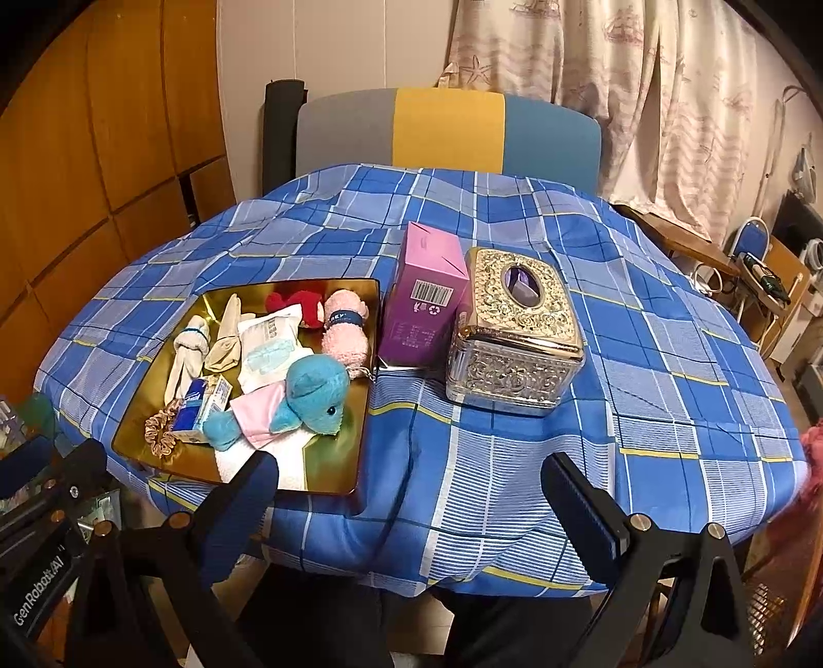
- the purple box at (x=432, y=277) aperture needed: 2.3 in
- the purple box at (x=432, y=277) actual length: 5.8 in
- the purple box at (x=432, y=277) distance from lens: 10.4 in
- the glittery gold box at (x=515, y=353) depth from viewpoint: 9.9 in
